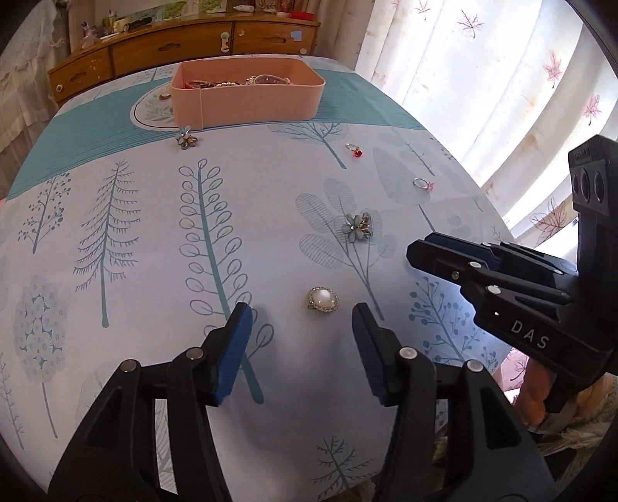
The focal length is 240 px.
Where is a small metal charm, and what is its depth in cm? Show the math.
Pixel: (323, 300)
Edges: (320, 311), (326, 288)
Span in the image = sqrt((326 - 320)^2 + (311 - 288)^2) = 24 px
True span: about 1.5 cm
Depth = focal length * true span / span in the image = 240 * 1.5 / 24 = 15.0 cm
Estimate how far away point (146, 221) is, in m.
0.147
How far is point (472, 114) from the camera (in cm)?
32.4
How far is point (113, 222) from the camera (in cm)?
14.1
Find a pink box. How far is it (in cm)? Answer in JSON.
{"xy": [200, 109], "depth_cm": 19.2}
